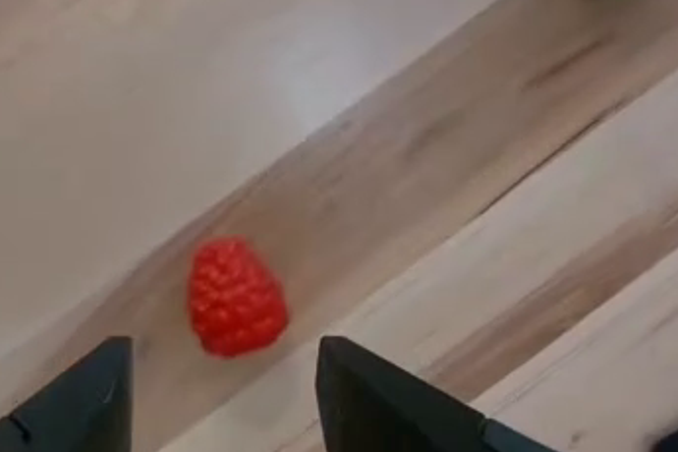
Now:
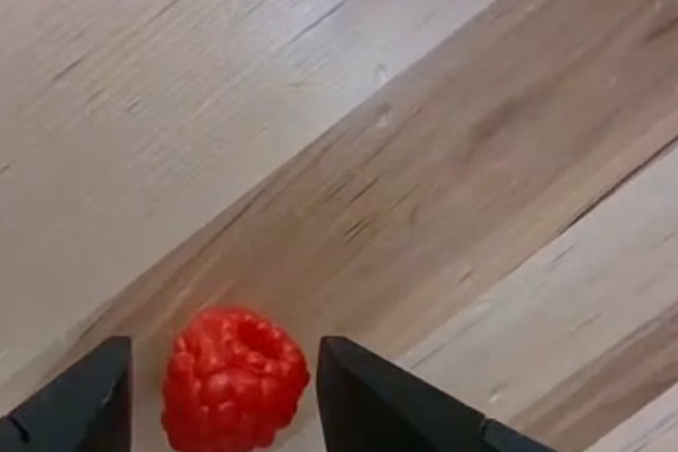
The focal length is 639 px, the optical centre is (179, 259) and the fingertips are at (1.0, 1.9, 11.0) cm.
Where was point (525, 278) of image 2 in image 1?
[449, 250]
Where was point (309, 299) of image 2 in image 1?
[293, 258]
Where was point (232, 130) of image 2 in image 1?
[242, 134]
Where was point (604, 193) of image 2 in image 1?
[503, 191]
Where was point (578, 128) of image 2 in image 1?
[484, 145]
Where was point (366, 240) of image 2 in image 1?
[336, 216]
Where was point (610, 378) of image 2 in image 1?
[513, 328]
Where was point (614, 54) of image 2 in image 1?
[506, 94]
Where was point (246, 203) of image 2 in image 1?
[249, 187]
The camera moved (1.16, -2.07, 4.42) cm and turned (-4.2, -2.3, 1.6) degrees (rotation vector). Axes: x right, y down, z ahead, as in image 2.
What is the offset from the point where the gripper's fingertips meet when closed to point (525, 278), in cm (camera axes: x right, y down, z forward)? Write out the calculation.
In image 1: (449, 250)
Lens distortion: small
Without the rotation = (449, 250) rotated by (4.2, 2.3, -1.6) degrees = (480, 194)
Parallax in y = 194 - 278 = -84 px
Pixels from centre = 194 - 259 = -65 px
Depth = (focal length * move down - pixels from centre * move ahead) / parallax = (639 * (-2.07) - (-65) * 4.42) / (-84) = (-1322.73 - (-287.3)) / (-84) = -1035.43 / (-84) = 12.3 cm
Right of the camera = (x - centre x) * depth / focal length = (525 - 179) * 12.3 / 639 = 6.7 cm
Down from the camera = (y - centre y) * depth / focal length = (278 - 259) * 12.3 / 639 = 0.4 cm
From the fingertips = (right, down, depth) - fingertips = (6.7, 0.4, 12.3) - (1.0, 1.9, 11.0) = (5.7, -1.5, 1.3) cm
Is that point where the fingertips would close? no
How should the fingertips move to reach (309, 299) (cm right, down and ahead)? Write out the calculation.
In image 1: (293, 258)
Lens distortion: small
Without the rotation = (293, 258) rotated by (4.2, 2.3, -1.6) degrees = (319, 207)
Parallax in y = 207 - 299 = -92 px
Pixels from centre = 207 - 259 = -52 px
Depth = (focal length * move down - pixels from centre * move ahead) / parallax = (639 * (-2.07) - (-52) * 4.42) / (-92) = (-1322.73 - (-229.84)) / (-92) = -1092.89 / (-92) = 11.9 cm
Right of the camera = (x - centre x) * depth / focal length = (309 - 179) * 11.9 / 639 = 2.4 cm
Down from the camera = (y - centre y) * depth / focal length = (299 - 259) * 11.9 / 639 = 0.7 cm
From the fingertips = (right, down, depth) - fingertips = (2.4, 0.7, 11.9) - (1.0, 1.9, 11.0) = (1.4, -1.2, 0.9) cm
Is that point where the fingertips would close? maybe
